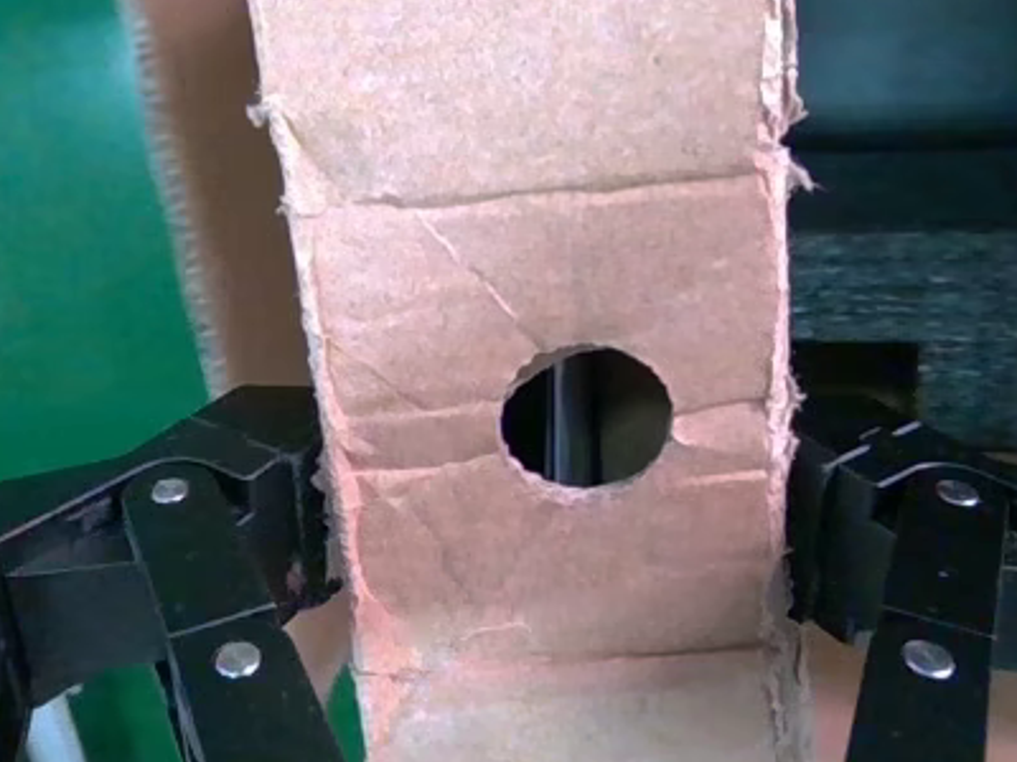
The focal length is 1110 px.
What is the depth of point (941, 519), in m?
0.115
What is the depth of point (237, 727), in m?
0.086
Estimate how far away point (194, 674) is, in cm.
9.2
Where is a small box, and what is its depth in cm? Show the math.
Position in the image: (530, 199)
Edge pixels: (297, 261), (787, 252)
Size in the image = √((787 - 297)² + (261 - 252)²) = 490 px
Real size ≈ 5.2 cm
Distance = focal length × real size / size in the image = 1110 × 5.2 / 490 = 11.8 cm
